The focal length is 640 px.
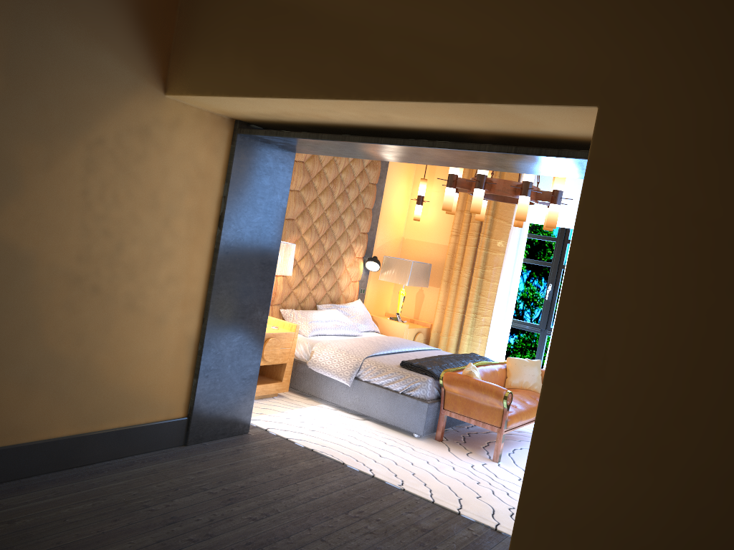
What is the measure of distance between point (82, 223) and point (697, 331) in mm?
2980

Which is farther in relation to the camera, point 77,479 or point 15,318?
point 77,479

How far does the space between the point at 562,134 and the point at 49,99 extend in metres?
2.49

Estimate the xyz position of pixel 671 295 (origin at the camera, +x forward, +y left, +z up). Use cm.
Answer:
(214, -102, -2)

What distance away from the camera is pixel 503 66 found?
2.51 metres

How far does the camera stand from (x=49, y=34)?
10.2 feet

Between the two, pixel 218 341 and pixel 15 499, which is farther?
pixel 218 341

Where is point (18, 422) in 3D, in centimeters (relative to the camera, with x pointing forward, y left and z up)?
(334, 183, -71)

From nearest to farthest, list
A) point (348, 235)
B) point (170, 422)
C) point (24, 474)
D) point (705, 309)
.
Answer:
point (705, 309), point (24, 474), point (170, 422), point (348, 235)

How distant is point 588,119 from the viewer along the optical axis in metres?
2.51

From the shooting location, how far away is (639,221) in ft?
7.23

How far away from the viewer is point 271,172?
14.6 feet

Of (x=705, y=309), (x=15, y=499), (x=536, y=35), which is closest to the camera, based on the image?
(x=705, y=309)

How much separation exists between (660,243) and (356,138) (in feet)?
6.23

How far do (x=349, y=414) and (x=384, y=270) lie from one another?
240cm

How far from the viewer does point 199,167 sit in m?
3.98

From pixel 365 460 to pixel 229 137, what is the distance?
8.02 ft

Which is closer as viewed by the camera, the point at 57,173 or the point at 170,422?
the point at 57,173

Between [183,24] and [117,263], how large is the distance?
1416 mm

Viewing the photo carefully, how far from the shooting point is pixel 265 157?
437cm

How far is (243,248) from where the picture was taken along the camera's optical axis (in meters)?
4.36

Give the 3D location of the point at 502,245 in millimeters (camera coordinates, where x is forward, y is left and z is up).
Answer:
(7416, -1577, 503)

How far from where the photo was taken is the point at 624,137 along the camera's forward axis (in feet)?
7.35
